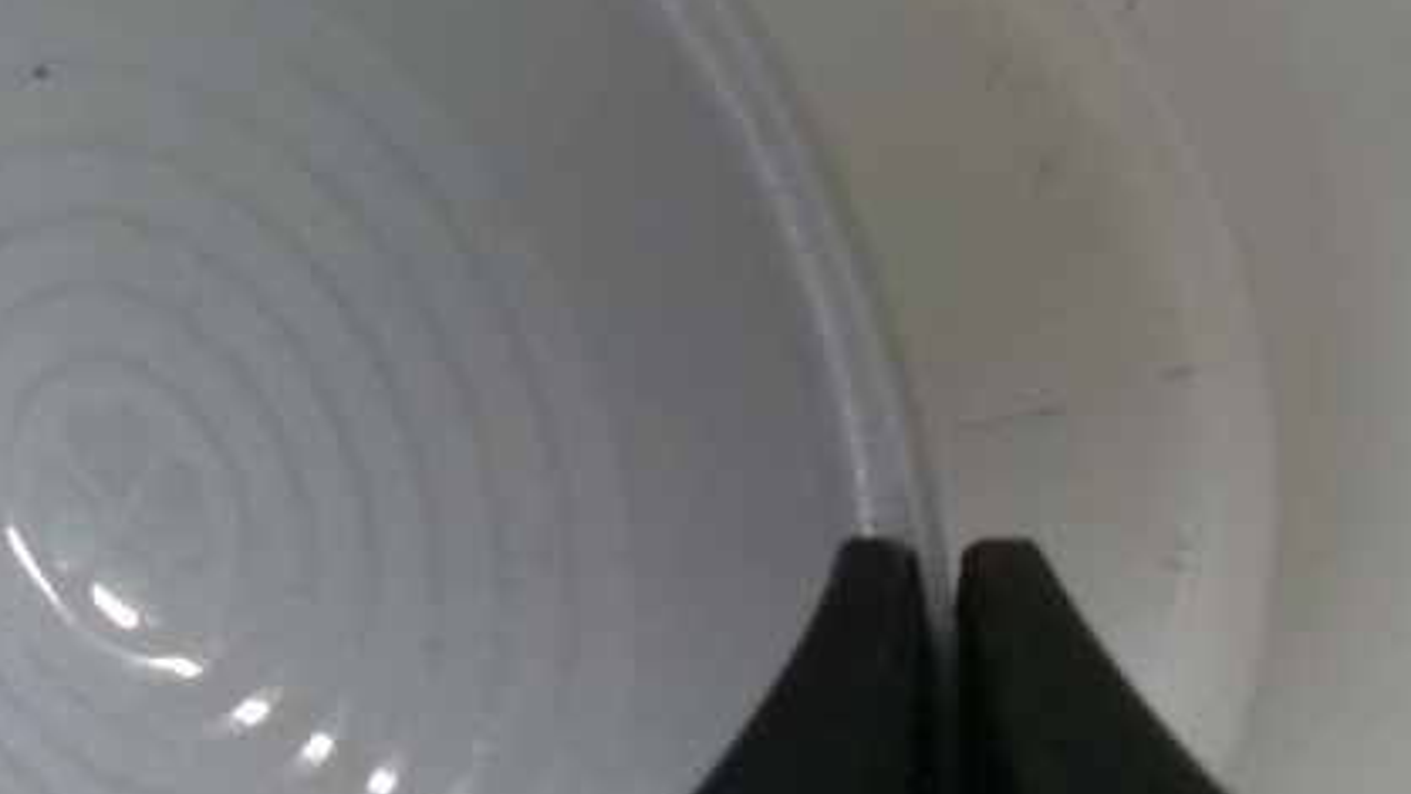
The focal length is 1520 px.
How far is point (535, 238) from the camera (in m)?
0.133
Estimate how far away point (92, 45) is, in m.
0.141
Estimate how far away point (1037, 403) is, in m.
0.190
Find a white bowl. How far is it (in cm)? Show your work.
Pixel: (1085, 336)
Endpoints: (883, 271), (1176, 132)
Apparent size = √((1176 − 883)² + (271 − 132)²) = 324 px
Actual size ≈ 4.0 cm
Depth = focal length × actual size / apparent size = 1520 × 4.0 / 324 = 18.8 cm
